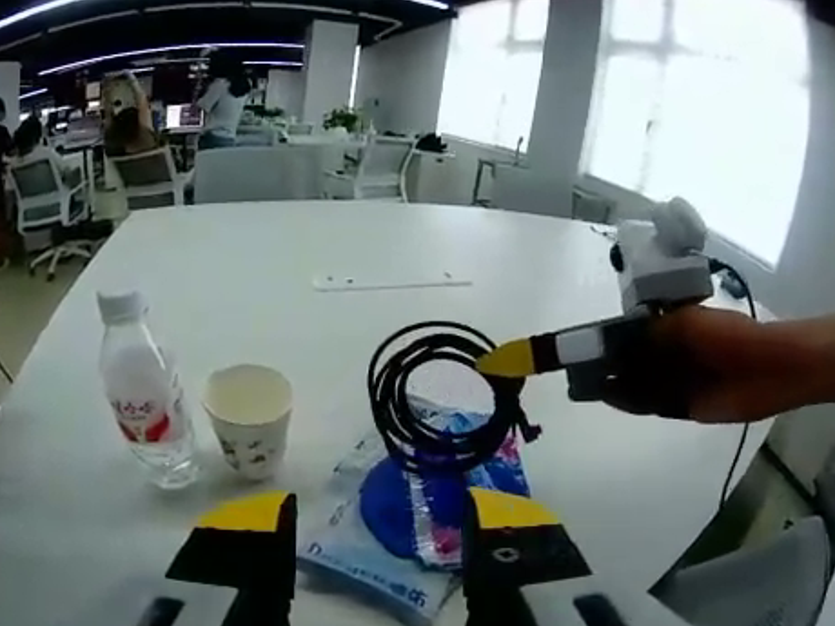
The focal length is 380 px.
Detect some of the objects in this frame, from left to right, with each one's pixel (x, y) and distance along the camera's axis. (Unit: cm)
- clear plastic bottle: [146, 394], 21.1 cm
- gray office chair: [151, 180], 198.4 cm
- white paper cup: [249, 407], 29.1 cm
- gray office chair: [255, 173], 112.5 cm
- green potted plant: [349, 118], 340.0 cm
- gray office chair: [380, 173], 261.2 cm
- gray office chair: [521, 189], 171.9 cm
- gray office chair: [589, 207], 230.0 cm

